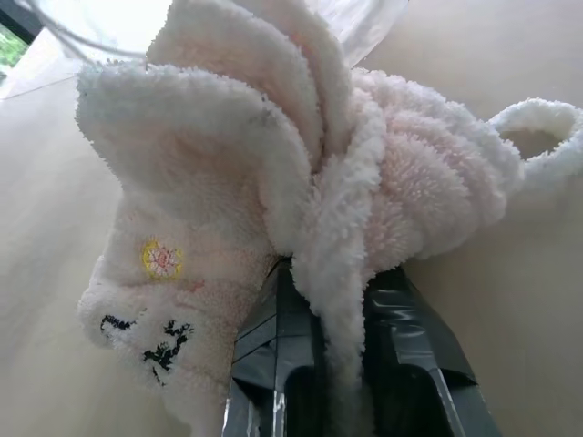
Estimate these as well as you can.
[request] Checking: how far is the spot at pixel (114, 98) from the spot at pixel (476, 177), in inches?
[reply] Approximately 2.7 inches
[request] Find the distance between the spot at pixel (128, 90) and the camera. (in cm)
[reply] Approximately 6.0 centimeters
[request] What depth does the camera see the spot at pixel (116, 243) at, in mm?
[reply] Approximately 106 millimeters
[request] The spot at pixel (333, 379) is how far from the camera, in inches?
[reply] Approximately 2.4 inches
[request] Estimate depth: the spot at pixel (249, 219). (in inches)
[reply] Approximately 3.3 inches
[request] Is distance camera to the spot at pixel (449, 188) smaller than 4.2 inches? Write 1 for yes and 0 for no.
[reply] 1
